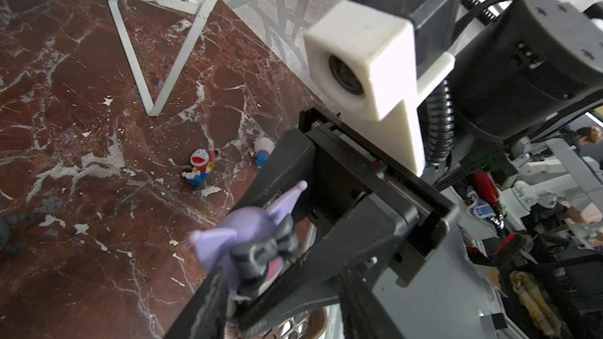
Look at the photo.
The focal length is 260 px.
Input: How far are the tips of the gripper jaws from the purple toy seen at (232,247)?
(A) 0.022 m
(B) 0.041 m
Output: (A)
